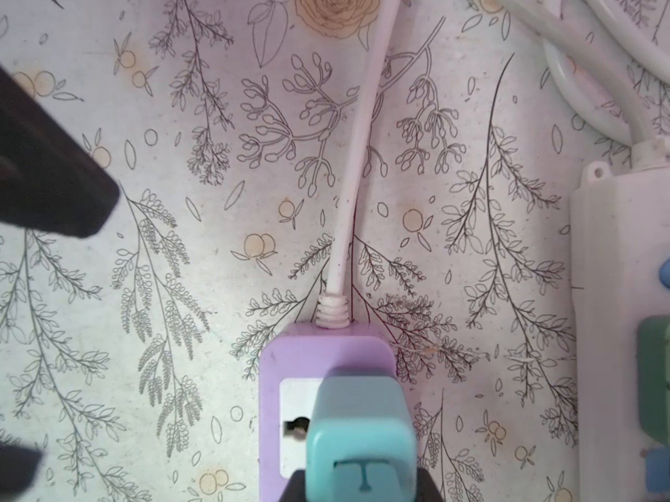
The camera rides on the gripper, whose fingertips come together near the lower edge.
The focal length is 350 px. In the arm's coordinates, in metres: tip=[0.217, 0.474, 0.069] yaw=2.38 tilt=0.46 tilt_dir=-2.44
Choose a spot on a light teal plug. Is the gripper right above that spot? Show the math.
Light teal plug: at (362, 436)
Spot straight below the gripper: (363, 494)
Error right in the picture: about -0.001 m
Error up in the picture: about 0.021 m
Picture right, in the arm's axes = (cos(yaw), sin(yaw)) = (cos(2.38), sin(2.38)) = (-0.724, 0.690)
Picture up, in the arm's axes = (-sin(yaw), cos(yaw)) = (-0.690, -0.724)
Move = error right * picture right + error up * picture up = -0.001 * (-0.724, 0.690) + 0.021 * (-0.690, -0.724) = (-0.014, -0.016) m
Target = tip + move = (0.217, 0.474) + (-0.014, -0.016) = (0.203, 0.458) m
Length of the move = sqrt((-0.014)^2 + (-0.016)^2) = 0.021 m
Lined up (within 0.02 m)? 0.021 >= 0.02, so no
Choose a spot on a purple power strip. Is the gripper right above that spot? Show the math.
Purple power strip: at (310, 351)
Spot straight below the gripper: (363, 494)
Error right in the picture: about -0.018 m
Error up in the picture: about 0.032 m
Picture right, in the arm's axes = (cos(yaw), sin(yaw)) = (cos(2.38), sin(2.38)) = (-0.724, 0.690)
Picture up, in the arm's axes = (-sin(yaw), cos(yaw)) = (-0.690, -0.724)
Move = error right * picture right + error up * picture up = -0.018 * (-0.724, 0.690) + 0.032 * (-0.690, -0.724) = (-0.009, -0.036) m
Target = tip + move = (0.217, 0.474) + (-0.009, -0.036) = (0.208, 0.438) m
Length of the move = sqrt((-0.009)^2 + (-0.036)^2) = 0.037 m
Lined up (within 0.02 m)? 0.037 >= 0.02, so no
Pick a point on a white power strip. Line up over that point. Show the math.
White power strip: at (646, 217)
Spot straight below the gripper: (363, 494)
Error right in the picture: about 0.102 m
Error up in the picture: about 0.077 m
Picture right, in the arm's axes = (cos(yaw), sin(yaw)) = (cos(2.38), sin(2.38)) = (-0.724, 0.690)
Picture up, in the arm's axes = (-sin(yaw), cos(yaw)) = (-0.690, -0.724)
Move = error right * picture right + error up * picture up = 0.102 * (-0.724, 0.690) + 0.077 * (-0.690, -0.724) = (-0.127, 0.015) m
Target = tip + move = (0.217, 0.474) + (-0.127, 0.015) = (0.090, 0.489) m
Length of the move = sqrt((-0.127)^2 + 0.015^2) = 0.128 m
Lined up before moving (within 0.02 m)? 0.128 >= 0.02, so no
